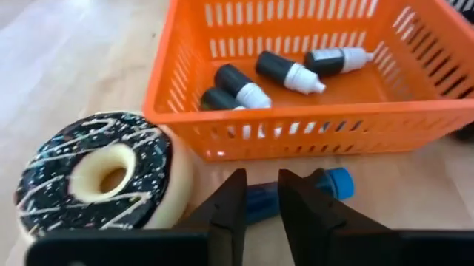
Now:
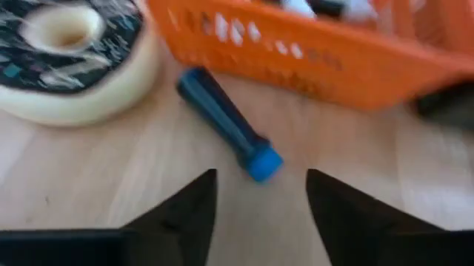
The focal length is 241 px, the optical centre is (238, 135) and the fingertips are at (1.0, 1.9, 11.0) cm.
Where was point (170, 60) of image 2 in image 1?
[202, 166]
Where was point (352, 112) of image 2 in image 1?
[390, 155]
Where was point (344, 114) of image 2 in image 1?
[383, 160]
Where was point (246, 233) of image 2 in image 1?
out of view
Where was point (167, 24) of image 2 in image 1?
[193, 141]
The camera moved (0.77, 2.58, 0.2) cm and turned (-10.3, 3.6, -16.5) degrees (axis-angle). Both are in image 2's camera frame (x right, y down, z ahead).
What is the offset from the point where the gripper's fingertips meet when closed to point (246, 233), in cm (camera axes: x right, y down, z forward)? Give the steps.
Same point in image 1: out of view, so can't triangulate
Depth ≈ 11.1 cm
Right of the camera = (x - centre x) * depth / focal length = (246 - 238) * 11.1 / 241 = 0.4 cm
Down from the camera = (y - centre y) * depth / focal length = (233 - 135) * 11.1 / 241 = 4.5 cm
Offset = (right, down, depth) - fingertips = (0.4, 4.5, 11.1) - (1.0, 1.9, 11.0) = (-0.6, 2.6, 0.1) cm
If I closed now, would that point be between the fingertips? no
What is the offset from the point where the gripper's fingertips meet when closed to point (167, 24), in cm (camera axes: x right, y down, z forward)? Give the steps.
Same point in image 1: (193, 141)
Lens distortion: small
Without the rotation = (193, 141) rotated by (10.3, -3.6, 16.5) degrees = (183, 82)
Disparity in y = 82 - 24 = 58 px
Pixels from centre = 82 - 135 = -53 px
Depth = (focal length * move down - pixels from centre * move ahead) / disparity = (241 * 2.58 - (-53) * 0.2) / 58 = (621.78 - (-10.6)) / 58 = 632.38 / 58 = 10.9 cm
Right of the camera = (x - centre x) * depth / focal length = (167 - 238) * 10.9 / 241 = -3.2 cm
Down from the camera = (y - centre y) * depth / focal length = (24 - 135) * 10.9 / 241 = -5.0 cm
Offset = (right, down, depth) - fingertips = (-3.2, -5.0, 10.9) - (1.0, 1.9, 11.0) = (-4.2, -6.9, -0.1) cm
If I closed now, would that point be between the fingertips? no
